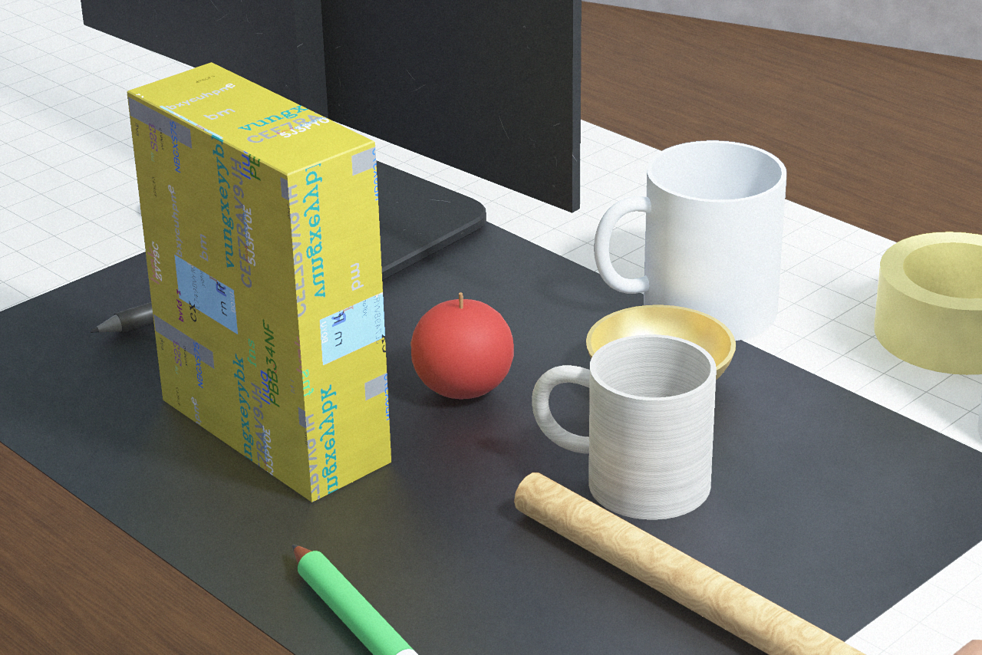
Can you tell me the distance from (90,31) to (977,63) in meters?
2.098

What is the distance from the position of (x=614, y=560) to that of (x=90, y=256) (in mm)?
526

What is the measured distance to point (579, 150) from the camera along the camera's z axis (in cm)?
129.5

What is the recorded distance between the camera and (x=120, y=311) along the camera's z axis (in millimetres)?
1389

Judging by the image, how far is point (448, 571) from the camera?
3.708 ft

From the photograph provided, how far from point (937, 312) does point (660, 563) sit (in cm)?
30.2

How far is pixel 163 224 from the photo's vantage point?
47.37 inches

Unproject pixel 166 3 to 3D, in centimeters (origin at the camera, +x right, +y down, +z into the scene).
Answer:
(-24.4, -24.4, 152.0)

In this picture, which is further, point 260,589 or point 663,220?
point 663,220

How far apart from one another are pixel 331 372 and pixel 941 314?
0.399 m

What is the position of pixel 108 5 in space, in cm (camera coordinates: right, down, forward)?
(-29.7, -25.0, 157.3)

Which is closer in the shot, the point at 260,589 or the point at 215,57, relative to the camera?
the point at 260,589

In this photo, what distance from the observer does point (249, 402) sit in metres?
1.202

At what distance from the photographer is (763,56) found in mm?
3573

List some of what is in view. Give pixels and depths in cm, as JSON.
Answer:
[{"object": "monitor", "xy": [402, 89], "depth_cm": 137.7}, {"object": "box", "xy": [265, 274], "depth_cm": 113.5}]

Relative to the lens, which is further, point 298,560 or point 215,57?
point 215,57

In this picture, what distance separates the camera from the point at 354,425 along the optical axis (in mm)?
1188

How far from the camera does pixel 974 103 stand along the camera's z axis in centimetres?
338.7
